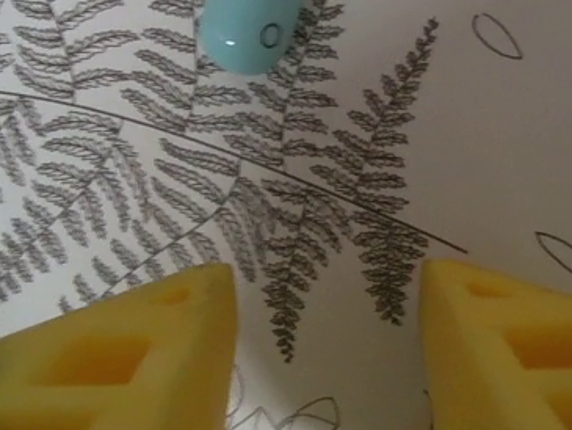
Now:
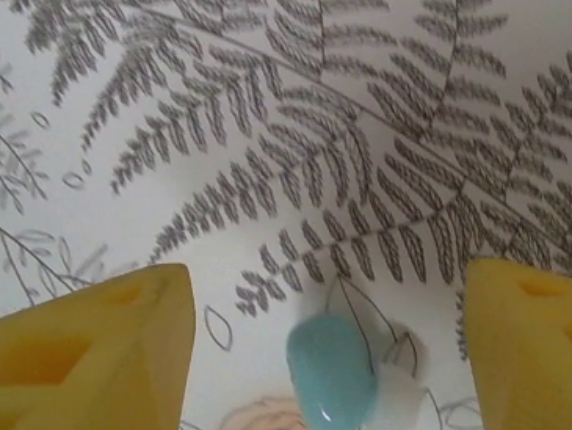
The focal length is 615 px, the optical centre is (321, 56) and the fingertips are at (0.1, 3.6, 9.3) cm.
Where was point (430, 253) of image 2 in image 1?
[225, 253]
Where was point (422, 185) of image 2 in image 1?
[199, 181]
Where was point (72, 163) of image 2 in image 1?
out of view
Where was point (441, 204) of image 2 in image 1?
[223, 196]
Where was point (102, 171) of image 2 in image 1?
out of view
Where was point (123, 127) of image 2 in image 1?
out of view
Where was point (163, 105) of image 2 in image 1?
out of view
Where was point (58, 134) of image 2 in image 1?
out of view
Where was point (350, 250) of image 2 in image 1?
[145, 275]
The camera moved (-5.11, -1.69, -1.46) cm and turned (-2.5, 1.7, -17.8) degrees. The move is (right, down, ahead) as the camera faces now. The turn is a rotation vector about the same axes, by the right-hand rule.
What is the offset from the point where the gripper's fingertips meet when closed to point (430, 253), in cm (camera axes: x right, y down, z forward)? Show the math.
Match in image 1: (225, 253)
Lens distortion: small
With the camera's turn undone = (225, 253) rotated by (2.5, -1.7, 17.8) degrees = (156, 184)
Shift in x = 156 - 430 = -274 px
Pixels from centre = 156 - 321 = -165 px
Depth = (focal length * move right - pixels from centre * move ahead) / shift = (615 * (-5.11) - (-165) * (-1.46)) / (-274) = (-3142.65 - 240.9) / (-274) = -3383.55 / (-274) = 12.3 cm
Right of the camera = (x - centre x) * depth / focal length = (430 - 321) * 12.3 / 615 = 2.2 cm
Down from the camera = (y - centre y) * depth / focal length = (253 - 56) * 12.3 / 615 = 3.9 cm
From the fingertips = (right, down, depth) - fingertips = (2.2, 3.9, 12.3) - (0.1, 3.6, 9.3) = (2.1, 0.3, 3.0) cm
Would the fingertips close on that exact spot? no
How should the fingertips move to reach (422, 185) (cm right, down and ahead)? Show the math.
Match in image 1: (199, 181)
Lens distortion: small
With the camera's turn undone = (199, 181) rotated by (2.5, -1.7, 17.8) degrees = (153, 109)
Shift in x = 153 - 422 = -269 px
Pixels from centre = 153 - 321 = -168 px
Depth = (focal length * move right - pixels from centre * move ahead) / shift = (615 * (-5.11) - (-168) * (-1.46)) / (-269) = (-3142.65 - 245.28) / (-269) = -3387.93 / (-269) = 12.6 cm
Right of the camera = (x - centre x) * depth / focal length = (422 - 321) * 12.6 / 615 = 2.1 cm
Down from the camera = (y - centre y) * depth / focal length = (185 - 56) * 12.6 / 615 = 2.6 cm
From the fingertips = (right, down, depth) - fingertips = (2.1, 2.6, 12.6) - (0.1, 3.6, 9.3) = (2.0, -1.0, 3.3) cm
Would the fingertips close on that exact spot? no
